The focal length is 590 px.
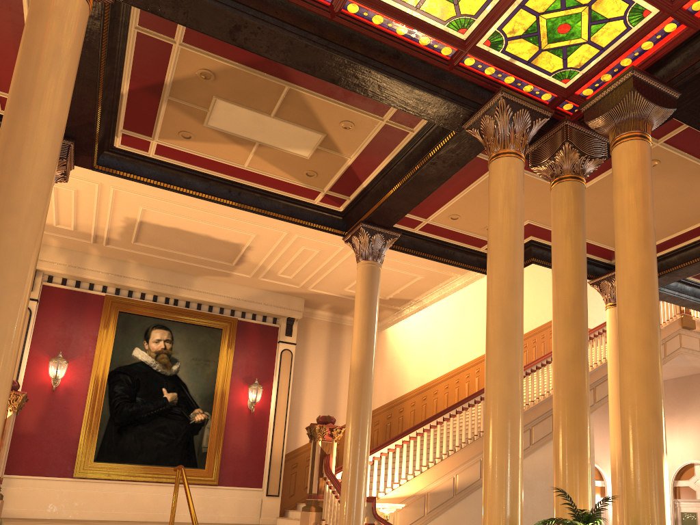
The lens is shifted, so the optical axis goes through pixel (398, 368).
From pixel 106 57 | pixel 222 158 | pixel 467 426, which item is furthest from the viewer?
pixel 467 426

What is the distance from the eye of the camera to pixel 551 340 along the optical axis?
55.9 feet

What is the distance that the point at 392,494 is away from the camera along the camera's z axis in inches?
375

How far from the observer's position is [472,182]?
7.94 m

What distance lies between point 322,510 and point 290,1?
21.0ft

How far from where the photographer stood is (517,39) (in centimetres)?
549

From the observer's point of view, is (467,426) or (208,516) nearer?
(208,516)

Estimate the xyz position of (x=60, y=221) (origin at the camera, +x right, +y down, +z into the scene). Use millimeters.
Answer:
(-5567, -2422, 9777)

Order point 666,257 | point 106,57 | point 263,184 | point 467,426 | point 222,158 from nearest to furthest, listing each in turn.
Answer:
point 106,57 < point 222,158 < point 263,184 < point 666,257 < point 467,426

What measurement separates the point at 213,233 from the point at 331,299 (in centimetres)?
345

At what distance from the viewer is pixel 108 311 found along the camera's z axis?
11324mm

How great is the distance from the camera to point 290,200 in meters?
8.49

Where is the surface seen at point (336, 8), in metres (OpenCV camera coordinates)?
(-0.57, -3.13, 5.16)

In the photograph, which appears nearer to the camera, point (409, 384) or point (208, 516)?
point (208, 516)

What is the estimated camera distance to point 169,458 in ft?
37.4

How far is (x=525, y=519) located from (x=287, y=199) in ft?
22.6

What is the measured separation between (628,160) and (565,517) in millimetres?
3324

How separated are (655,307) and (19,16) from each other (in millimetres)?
6377

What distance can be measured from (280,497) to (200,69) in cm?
838

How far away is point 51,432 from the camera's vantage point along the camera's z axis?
1057cm

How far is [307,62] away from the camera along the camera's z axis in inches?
216

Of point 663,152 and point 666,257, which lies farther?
point 666,257

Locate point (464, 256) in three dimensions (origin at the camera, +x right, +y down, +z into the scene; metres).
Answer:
(1.11, -1.88, 9.94)
